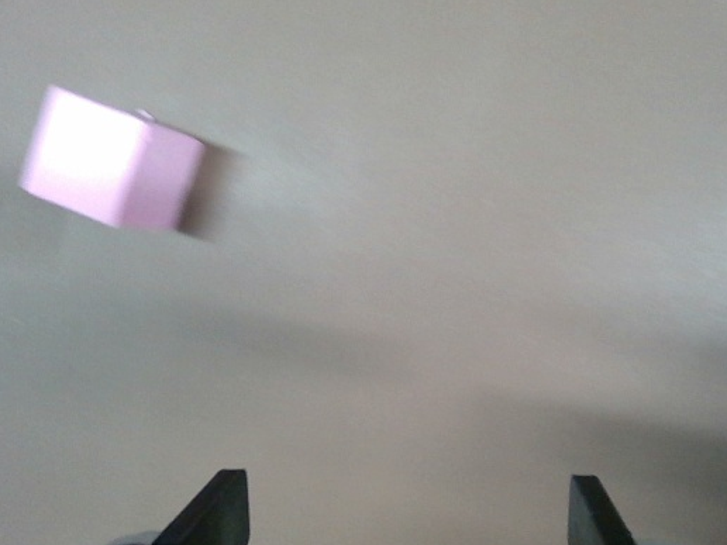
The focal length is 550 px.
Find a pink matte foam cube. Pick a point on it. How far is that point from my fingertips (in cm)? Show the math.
Where the fingertips would meet: at (409, 502), depth: about 16.4 cm
Pink matte foam cube: at (116, 166), depth: about 31.3 cm
Forward = object depth - fingertip depth = 31.3 - 16.4 = 14.9 cm
Right of the fingertips: about -17.9 cm
Down from the fingertips: about -13.7 cm
Distance = sqrt(forward^2 + right^2 + down^2) = sqrt(14.9^2 + (-17.9)^2 + (-13.7)^2) = 27.0 cm
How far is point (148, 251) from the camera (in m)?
0.378
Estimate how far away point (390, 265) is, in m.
0.367
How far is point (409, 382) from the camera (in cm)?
37.3
